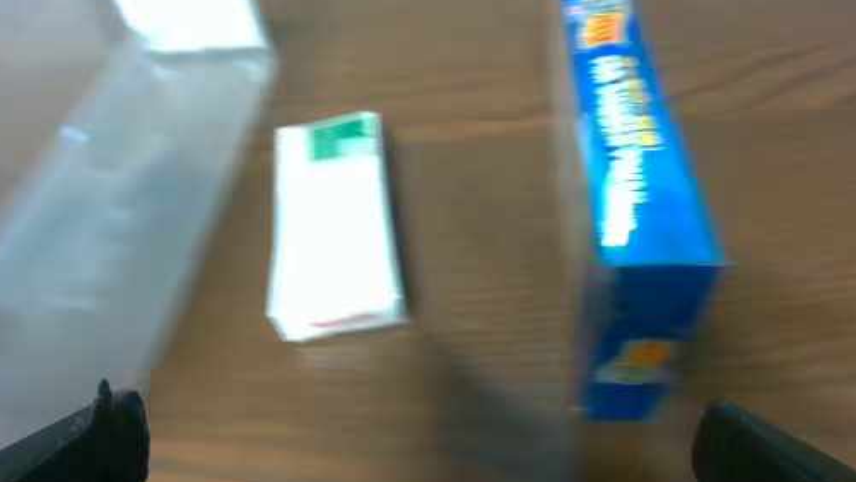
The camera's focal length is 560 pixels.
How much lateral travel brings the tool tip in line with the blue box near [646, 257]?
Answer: Right 51 millimeters.
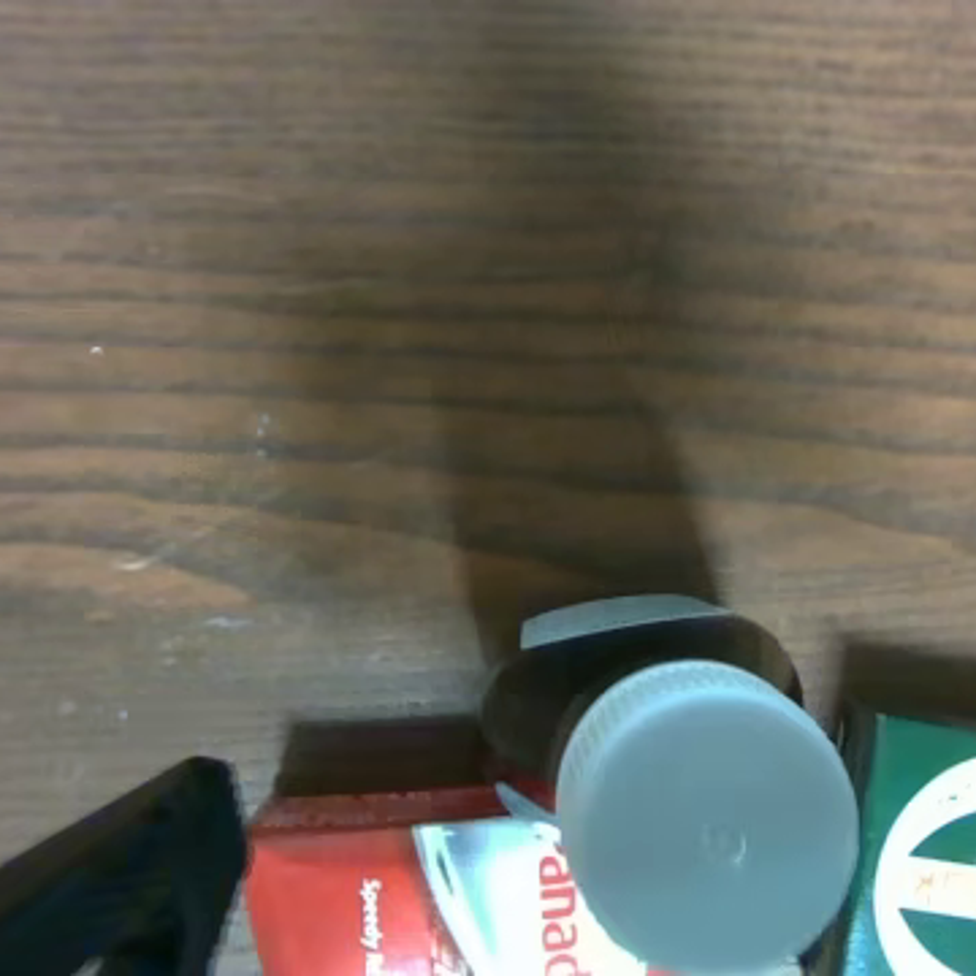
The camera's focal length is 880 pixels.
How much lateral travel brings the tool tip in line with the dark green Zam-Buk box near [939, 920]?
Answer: Right 66 millimeters.
